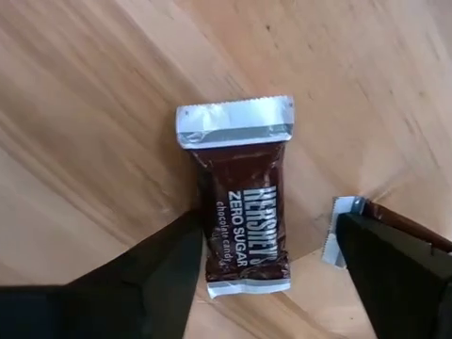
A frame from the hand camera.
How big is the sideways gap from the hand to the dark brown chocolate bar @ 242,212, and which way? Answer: left by 1.2 centimeters
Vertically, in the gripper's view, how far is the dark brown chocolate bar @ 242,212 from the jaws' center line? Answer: up by 1.1 centimeters
